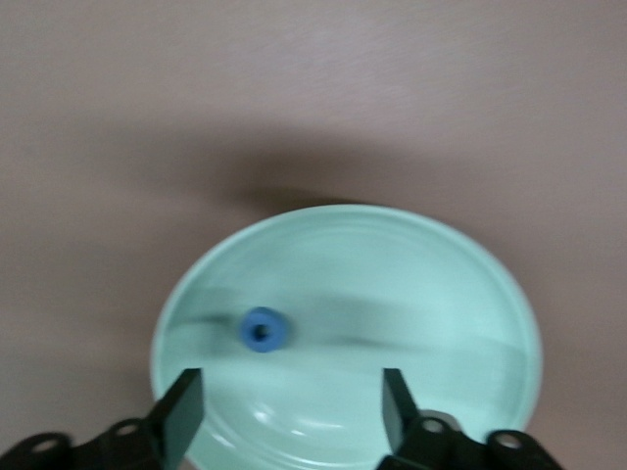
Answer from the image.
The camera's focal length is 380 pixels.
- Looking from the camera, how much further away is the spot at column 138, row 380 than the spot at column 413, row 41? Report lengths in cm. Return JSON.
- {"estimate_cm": 5.9}
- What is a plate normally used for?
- Holding or serving food
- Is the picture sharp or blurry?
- Somewhat blurry
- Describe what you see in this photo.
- A shiny, pale green plate rests on a plain brownish surface, with a small round blue object that has a dark center on it. Two black gripper fingers reach in from the bottom of the view. A soft shadow falls on the surface beyond the plate.
